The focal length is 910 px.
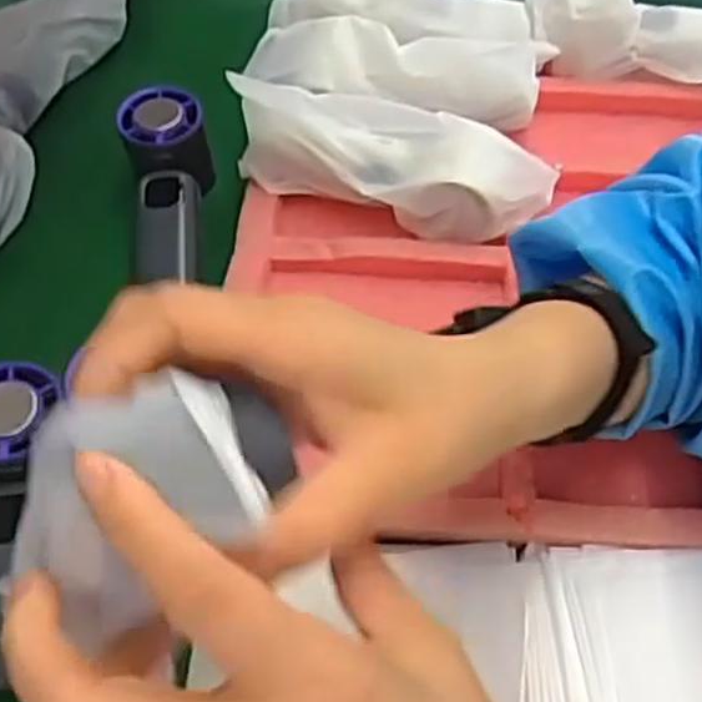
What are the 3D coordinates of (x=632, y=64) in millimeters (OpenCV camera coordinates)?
(196, -199, 616)

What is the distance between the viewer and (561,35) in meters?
0.609

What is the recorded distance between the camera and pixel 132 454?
9.52 inches

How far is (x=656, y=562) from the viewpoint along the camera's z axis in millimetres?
411

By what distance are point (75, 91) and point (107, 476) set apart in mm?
553

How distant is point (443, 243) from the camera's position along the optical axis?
53.1 cm

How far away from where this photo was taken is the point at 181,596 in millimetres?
213

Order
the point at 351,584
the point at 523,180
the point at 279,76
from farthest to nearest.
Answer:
the point at 279,76 > the point at 523,180 > the point at 351,584

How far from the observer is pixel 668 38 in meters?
0.605

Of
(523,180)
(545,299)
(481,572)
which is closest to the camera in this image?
(545,299)

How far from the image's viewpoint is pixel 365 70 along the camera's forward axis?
0.570m

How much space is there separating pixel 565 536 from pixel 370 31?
339mm

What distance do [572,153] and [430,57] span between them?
0.416 ft

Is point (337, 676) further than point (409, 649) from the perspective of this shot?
No

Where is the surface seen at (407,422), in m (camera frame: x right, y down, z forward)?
(0.017, 0.021, 0.264)

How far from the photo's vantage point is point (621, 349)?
34.8 cm

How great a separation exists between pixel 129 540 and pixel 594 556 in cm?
26.4

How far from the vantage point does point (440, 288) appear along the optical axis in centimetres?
53.8

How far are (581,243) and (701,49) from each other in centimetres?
29.8

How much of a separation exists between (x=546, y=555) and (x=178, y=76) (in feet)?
2.294

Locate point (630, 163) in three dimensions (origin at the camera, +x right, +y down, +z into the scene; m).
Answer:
(0.194, -0.130, 0.615)

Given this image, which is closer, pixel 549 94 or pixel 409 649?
pixel 409 649
